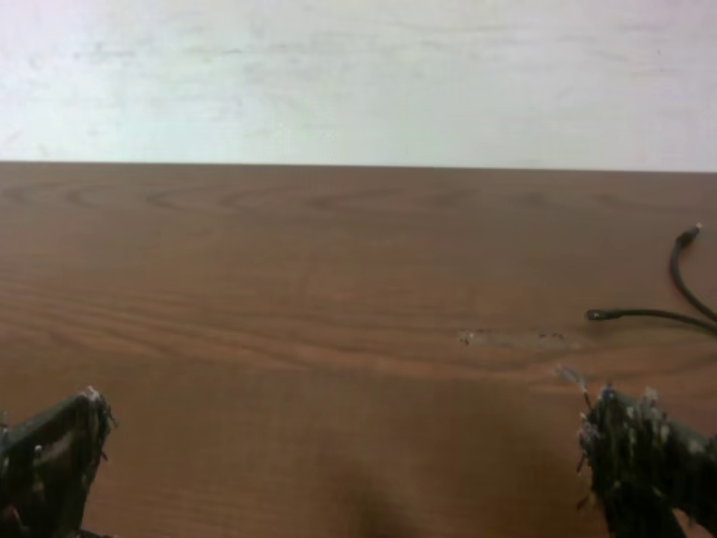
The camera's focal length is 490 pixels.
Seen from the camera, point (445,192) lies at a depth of 53.8 cm.
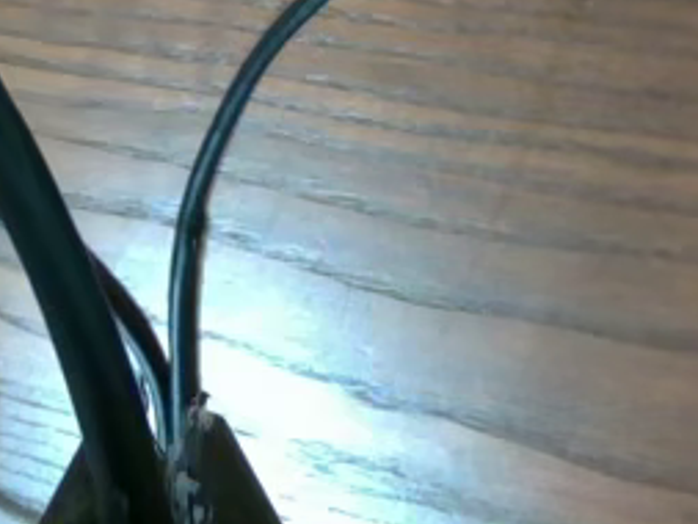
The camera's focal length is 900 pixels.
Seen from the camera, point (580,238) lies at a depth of 19.1 cm.
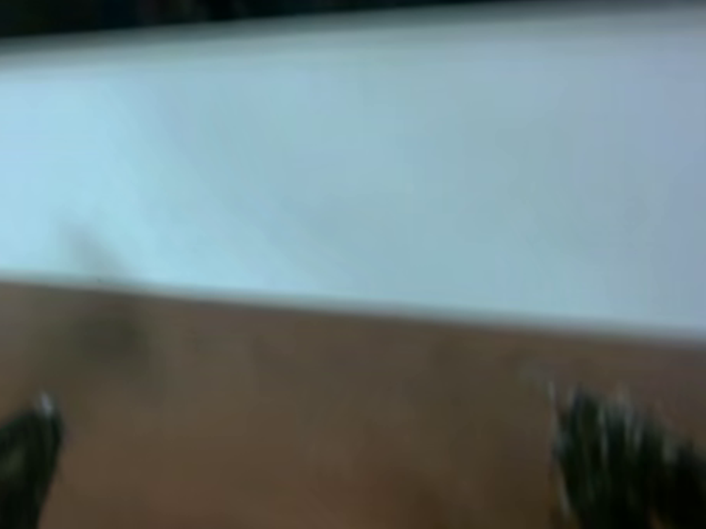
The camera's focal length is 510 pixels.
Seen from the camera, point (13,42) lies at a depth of 66.6 cm.
